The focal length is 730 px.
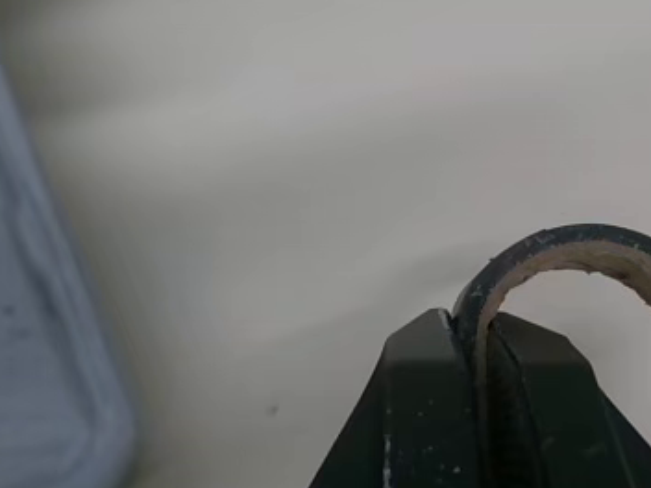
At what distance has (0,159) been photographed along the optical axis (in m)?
0.116

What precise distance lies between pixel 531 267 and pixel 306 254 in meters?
0.051

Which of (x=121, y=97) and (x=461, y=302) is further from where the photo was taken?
(x=121, y=97)

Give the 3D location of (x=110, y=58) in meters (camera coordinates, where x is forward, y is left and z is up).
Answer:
(0.140, 0.039, 0.034)

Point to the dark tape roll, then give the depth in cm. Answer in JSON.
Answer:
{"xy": [598, 241], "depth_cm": 9.0}

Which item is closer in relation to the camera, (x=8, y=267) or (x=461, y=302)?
(x=461, y=302)

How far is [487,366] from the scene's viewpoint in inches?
3.30

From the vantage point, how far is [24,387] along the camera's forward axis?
110 millimetres

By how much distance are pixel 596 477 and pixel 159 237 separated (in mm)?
88

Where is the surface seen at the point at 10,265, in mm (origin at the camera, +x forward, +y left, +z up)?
(116, 48, -3)

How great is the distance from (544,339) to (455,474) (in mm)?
26

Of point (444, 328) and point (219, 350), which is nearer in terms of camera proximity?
point (444, 328)

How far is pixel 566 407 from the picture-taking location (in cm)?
6.8

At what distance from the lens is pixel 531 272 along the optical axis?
9.4 centimetres

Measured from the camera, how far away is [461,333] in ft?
0.283

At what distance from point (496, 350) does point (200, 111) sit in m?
0.081

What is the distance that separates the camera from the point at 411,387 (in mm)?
71

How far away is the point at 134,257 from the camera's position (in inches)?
4.97
